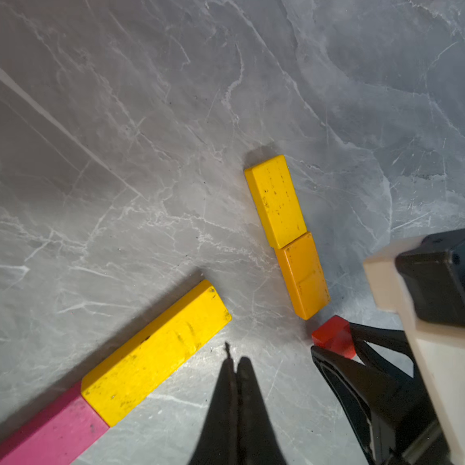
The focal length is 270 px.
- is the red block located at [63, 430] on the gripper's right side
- No
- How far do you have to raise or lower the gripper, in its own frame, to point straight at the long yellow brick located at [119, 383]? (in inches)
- The up/down offset of the long yellow brick located at [119, 383] from the tool axis, in the end effector's frame, is 2.5 in down.
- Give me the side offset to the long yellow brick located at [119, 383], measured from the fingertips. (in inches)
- For the long yellow brick located at [119, 383]: 2.8 in to the left.
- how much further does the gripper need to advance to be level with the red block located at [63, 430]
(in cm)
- Around 2.1 cm forward.
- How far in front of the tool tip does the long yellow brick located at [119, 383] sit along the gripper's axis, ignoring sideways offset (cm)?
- 3.9 cm from the fingertips.
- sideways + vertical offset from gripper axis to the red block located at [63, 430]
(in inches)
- Aligning the claw with the red block located at [63, 430] in the gripper's own frame takes 3.8 in to the left and 3.0 in down.
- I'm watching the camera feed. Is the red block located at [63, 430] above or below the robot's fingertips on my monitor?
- The red block located at [63, 430] appears below the robot's fingertips in the shot.
